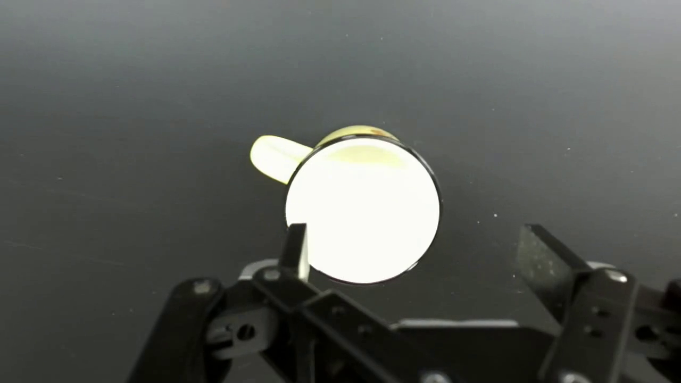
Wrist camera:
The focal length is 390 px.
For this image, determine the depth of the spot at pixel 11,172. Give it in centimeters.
32.5 centimeters
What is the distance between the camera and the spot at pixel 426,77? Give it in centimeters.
29.2 centimeters
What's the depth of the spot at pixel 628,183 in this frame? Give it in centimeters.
30.8 centimeters
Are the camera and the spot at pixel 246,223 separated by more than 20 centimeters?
yes
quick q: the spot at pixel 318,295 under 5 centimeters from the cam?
no
